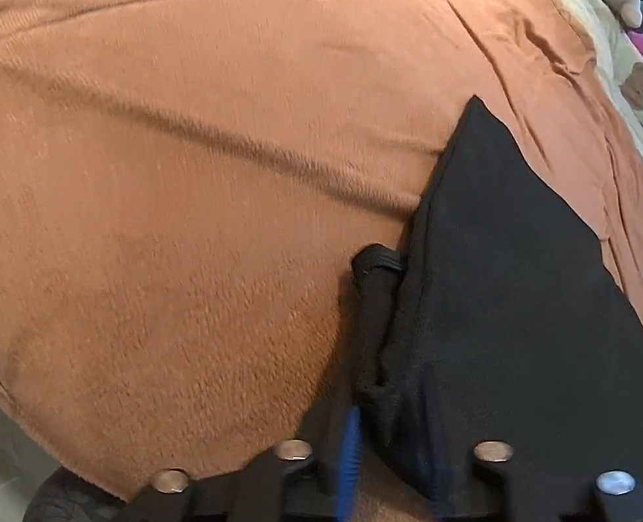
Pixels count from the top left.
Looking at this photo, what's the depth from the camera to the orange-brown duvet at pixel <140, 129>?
13.5 cm from the camera.
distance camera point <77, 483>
8.8 cm, roughly.
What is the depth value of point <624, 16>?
It's roughly 104.2 cm from the lens.
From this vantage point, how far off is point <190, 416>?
Depth: 11.1 cm.
